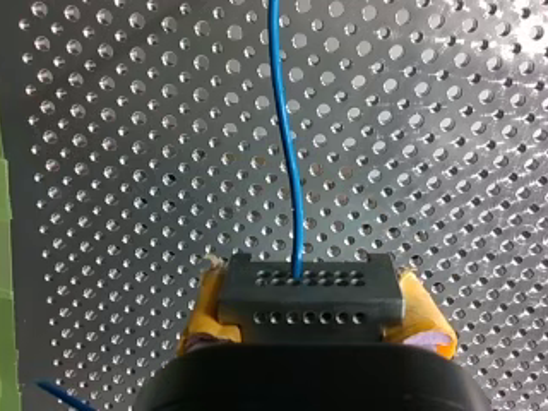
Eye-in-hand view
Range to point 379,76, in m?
Approximately 0.32 metres
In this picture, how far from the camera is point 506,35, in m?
Approximately 0.31 metres
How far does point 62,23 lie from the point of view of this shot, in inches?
Approximately 13 inches
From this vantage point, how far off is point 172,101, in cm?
Approximately 34 centimetres
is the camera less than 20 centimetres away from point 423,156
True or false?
False
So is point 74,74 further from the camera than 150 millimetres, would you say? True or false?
True
